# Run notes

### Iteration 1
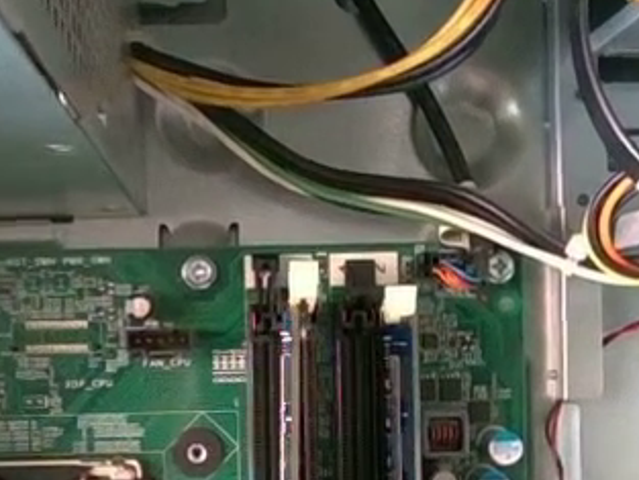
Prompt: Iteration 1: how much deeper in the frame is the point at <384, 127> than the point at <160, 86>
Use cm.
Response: 3.2

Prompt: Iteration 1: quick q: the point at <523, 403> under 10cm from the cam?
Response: Nope.


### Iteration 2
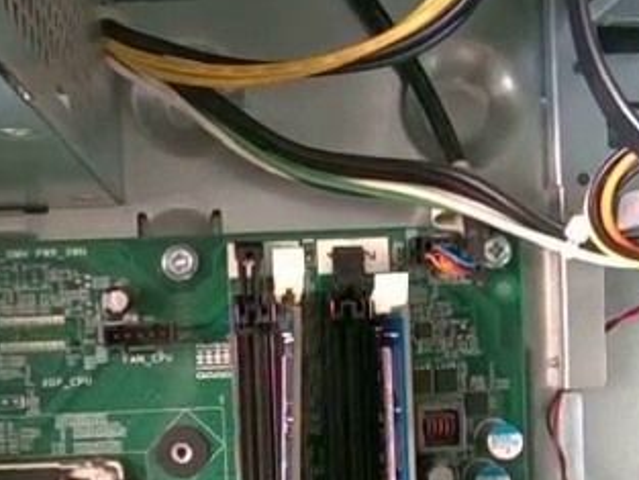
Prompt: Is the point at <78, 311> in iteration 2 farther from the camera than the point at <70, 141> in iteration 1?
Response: Yep.

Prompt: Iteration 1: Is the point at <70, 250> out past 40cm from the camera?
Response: Nope.


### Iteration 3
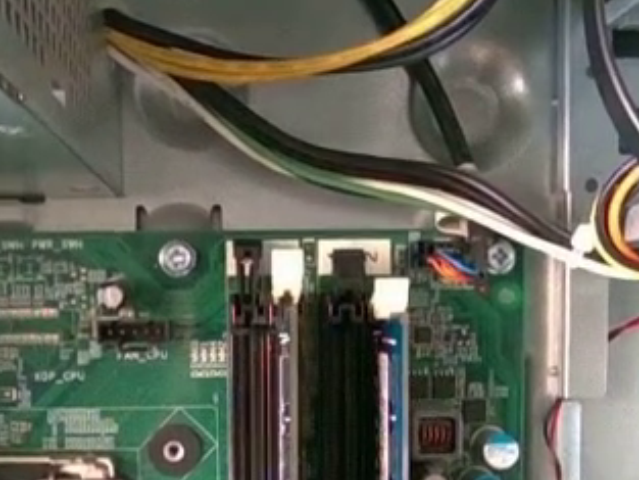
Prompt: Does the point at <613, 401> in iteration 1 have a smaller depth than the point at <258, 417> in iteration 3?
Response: Nope.


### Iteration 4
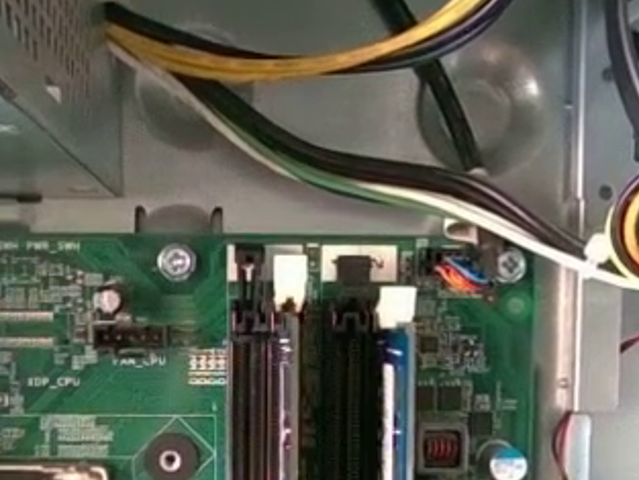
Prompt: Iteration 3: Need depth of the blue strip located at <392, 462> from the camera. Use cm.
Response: 16.3

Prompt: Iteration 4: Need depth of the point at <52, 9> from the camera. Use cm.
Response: 11.6

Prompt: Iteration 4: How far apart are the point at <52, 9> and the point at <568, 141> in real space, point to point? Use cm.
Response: 12.5

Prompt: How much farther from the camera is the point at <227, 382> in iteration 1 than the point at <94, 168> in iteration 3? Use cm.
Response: 3.9

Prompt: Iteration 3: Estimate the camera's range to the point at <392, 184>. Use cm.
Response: 18.4

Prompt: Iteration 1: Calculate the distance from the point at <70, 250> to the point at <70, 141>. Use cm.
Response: 7.4

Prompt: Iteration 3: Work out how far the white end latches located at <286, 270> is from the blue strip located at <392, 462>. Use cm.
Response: 4.5

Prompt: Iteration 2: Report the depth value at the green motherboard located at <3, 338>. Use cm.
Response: 17.8

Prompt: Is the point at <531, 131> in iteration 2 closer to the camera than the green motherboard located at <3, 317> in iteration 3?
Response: Nope.

